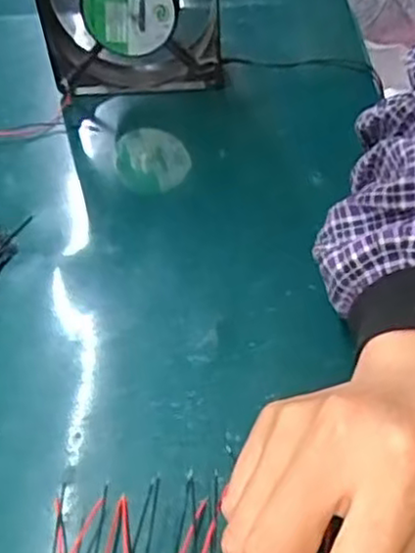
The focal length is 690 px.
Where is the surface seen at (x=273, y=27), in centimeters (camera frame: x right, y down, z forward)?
(5.2, -19.4, 56.3)

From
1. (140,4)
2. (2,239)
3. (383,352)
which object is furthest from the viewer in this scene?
(140,4)

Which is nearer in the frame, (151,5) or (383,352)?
(383,352)

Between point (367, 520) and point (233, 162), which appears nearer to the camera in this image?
point (367, 520)

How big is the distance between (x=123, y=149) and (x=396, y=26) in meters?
0.60

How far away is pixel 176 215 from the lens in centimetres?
44.1

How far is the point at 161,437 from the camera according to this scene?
0.32 m

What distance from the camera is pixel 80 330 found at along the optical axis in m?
0.36

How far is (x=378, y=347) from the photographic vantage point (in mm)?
291

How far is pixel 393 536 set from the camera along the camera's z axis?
201 millimetres

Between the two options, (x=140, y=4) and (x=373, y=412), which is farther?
(x=140, y=4)

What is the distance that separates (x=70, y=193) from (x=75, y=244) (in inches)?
1.79

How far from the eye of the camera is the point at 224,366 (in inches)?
13.53

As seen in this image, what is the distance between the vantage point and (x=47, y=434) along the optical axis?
0.32 m

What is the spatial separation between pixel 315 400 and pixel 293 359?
0.333ft

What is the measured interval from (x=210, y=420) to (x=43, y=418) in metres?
0.08

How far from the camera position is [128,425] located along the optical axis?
323 millimetres

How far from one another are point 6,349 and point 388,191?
8.17 inches

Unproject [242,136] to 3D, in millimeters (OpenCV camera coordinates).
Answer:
(25, -99, 502)

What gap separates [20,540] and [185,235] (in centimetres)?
20.3

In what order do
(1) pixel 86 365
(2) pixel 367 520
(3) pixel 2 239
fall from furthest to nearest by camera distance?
(3) pixel 2 239 > (1) pixel 86 365 > (2) pixel 367 520

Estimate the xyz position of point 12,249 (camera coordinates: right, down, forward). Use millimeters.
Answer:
(-114, -15, 410)

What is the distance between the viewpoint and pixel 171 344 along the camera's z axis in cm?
35.6
